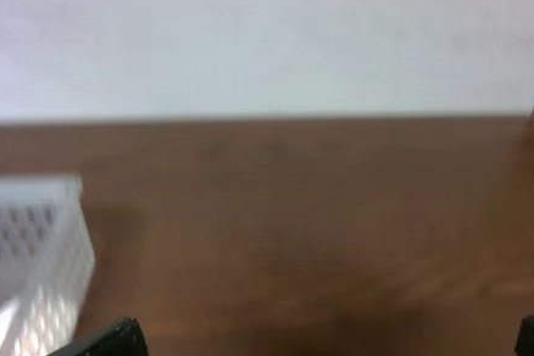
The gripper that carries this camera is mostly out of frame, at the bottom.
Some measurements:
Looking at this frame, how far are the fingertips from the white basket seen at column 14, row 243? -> 372 mm.
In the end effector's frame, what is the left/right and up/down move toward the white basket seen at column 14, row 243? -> Left by 276 mm, down by 104 mm.
